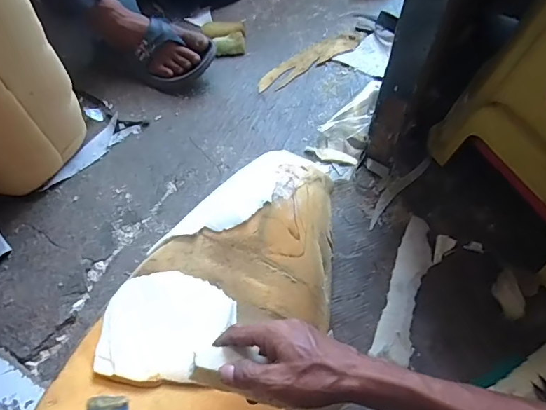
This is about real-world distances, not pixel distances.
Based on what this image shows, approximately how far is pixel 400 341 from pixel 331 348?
0.28 m

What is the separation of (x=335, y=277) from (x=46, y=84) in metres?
0.53

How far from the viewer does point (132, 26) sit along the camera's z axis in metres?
0.80

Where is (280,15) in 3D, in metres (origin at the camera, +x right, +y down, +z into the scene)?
(0.015, -0.421, 0.951)

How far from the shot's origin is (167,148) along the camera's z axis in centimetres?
78.5

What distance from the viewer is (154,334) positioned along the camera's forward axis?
0.53m

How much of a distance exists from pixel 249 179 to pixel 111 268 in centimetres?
26.5

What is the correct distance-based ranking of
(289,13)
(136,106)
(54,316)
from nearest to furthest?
(54,316) < (136,106) < (289,13)

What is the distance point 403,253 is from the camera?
26.77 inches

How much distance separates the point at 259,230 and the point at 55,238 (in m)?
0.36

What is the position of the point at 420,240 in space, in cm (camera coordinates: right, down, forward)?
(23.3, 5.7, 69.4)

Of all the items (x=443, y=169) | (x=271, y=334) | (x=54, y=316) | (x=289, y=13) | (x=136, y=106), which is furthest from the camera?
(x=289, y=13)

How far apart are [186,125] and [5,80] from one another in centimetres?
31.2

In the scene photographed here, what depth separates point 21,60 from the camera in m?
0.57

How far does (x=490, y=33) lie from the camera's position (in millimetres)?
901

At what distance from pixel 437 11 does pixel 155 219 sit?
1.674 ft

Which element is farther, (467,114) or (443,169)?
(443,169)

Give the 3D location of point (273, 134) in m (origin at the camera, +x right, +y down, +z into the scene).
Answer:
(-0.001, -0.132, 0.798)

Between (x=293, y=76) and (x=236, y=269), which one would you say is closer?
(x=236, y=269)

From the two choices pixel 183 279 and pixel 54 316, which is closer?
pixel 183 279

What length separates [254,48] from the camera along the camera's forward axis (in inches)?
35.57

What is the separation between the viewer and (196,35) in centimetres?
81.2

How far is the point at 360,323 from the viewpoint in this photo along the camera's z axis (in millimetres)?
635
